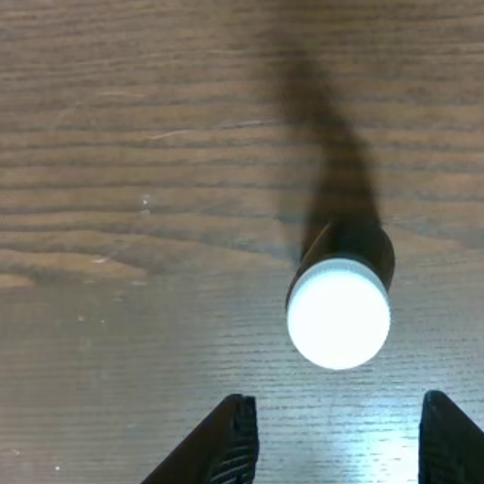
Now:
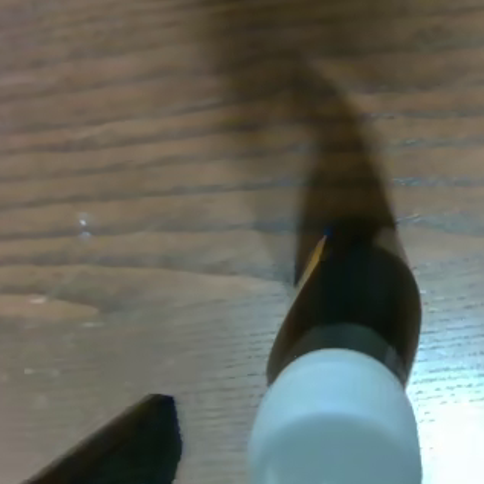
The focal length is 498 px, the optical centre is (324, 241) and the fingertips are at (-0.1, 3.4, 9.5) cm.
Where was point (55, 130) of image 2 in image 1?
[137, 131]
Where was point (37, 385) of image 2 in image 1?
[86, 330]
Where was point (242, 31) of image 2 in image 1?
[284, 76]
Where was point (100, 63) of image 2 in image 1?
[178, 87]
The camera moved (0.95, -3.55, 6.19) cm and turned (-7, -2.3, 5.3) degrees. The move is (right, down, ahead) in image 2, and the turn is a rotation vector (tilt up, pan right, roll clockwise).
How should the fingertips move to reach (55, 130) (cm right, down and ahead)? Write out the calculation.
In image 1: (137, 131)
Lens distortion: small
Without the rotation = (137, 131) rotated by (7, 2.3, -5.3) degrees = (141, 85)
Disparity in x = 141 − 55 = 86 px
Pixels from centre = 141 − 324 = -183 px
Depth = (focal length × move right − pixels from centre × move ahead) ÷ disparity = (498 × 0.95 − (-183) × 6.19) ÷ 86 = (473.1 − (-1132.77)) ÷ 86 = 1605.87 ÷ 86 = 18.7 cm
Right of the camera = (x − centre x) × depth ÷ focal length = (55 − 324) × 18.7 ÷ 498 = -10.1 cm
Down from the camera = (y − centre y) × depth ÷ focal length = (130 − 241) × 18.7 ÷ 498 = -4.2 cm
Offset = (right, down, depth) − fingertips = (-10.1, -4.2, 18.7) − (-0.1, 3.4, 9.5) = (-10.0, -7.6, 9.2) cm
Would closing now pinch that exact spot? no
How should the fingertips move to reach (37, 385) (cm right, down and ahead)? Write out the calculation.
In image 1: (86, 330)
Lens distortion: small
Without the rotation = (86, 330) rotated by (7, 2.3, -5.3) degrees = (120, 287)
Disparity in y = 287 − 385 = -98 px
Pixels from centre = 287 − 241 = 46 px
Depth = (focal length × move down − pixels from centre × move ahead) ÷ disparity = (498 × (-3.55) − 46 × 6.19) ÷ (-98) = (-1767.9 − 284.74) ÷ (-98) = -2052.64 ÷ (-98) = 20.9 cm
Right of the camera ≈ -12.1 cm
Down from the camera ≈ 6.2 cm
Offset = (right, down, depth) − fingertips = (-12.1, 6.2, 20.9) − (-0.1, 3.4, 9.5) = (-12.0, 2.8, 11.4) cm
Would closing now pinch that exact spot? no
